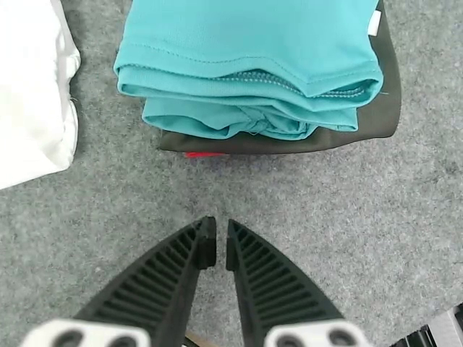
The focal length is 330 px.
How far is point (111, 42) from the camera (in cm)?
22.5
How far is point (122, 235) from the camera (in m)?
0.215
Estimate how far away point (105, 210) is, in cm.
21.4
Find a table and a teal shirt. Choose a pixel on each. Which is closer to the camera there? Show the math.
Table: pixel (304, 196), depth ≈ 24.4 cm
Teal shirt: pixel (246, 43), depth ≈ 18.0 cm
Compare the depths: 18.0 < 24.4
Closer: teal shirt
